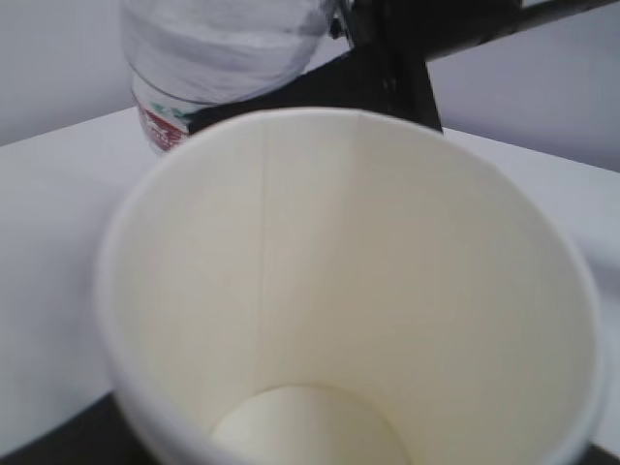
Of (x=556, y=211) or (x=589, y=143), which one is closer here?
(x=556, y=211)

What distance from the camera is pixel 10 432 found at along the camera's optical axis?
18.2 cm

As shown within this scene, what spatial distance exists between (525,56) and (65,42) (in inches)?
18.91

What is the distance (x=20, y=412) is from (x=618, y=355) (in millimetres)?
297

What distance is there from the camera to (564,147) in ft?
1.874

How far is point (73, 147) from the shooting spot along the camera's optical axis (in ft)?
1.343

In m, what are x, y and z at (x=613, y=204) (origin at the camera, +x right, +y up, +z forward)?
(0.289, 0.011, 0.457)

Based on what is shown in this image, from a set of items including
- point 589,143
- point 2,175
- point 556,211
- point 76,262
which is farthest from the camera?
point 589,143

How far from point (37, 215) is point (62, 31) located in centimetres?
20.3

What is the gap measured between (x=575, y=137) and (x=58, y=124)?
0.558 meters

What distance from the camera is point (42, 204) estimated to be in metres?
0.326

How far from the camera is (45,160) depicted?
15.11 inches

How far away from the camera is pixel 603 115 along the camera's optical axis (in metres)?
0.538

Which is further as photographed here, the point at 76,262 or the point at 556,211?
the point at 556,211

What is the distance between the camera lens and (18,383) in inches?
7.98

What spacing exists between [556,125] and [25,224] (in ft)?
1.797

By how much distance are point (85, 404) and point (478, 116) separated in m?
0.545

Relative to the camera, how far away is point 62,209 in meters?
0.325

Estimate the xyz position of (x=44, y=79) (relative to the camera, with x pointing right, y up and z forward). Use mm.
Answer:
(-237, 122, 428)

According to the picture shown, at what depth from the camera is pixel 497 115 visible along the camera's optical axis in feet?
1.939

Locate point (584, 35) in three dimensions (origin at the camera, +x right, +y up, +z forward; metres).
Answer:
(0.293, 0.193, 0.513)

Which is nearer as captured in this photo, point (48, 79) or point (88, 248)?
point (88, 248)

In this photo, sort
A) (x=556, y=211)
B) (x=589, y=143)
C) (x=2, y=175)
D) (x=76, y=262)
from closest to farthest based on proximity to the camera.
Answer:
(x=76, y=262)
(x=2, y=175)
(x=556, y=211)
(x=589, y=143)
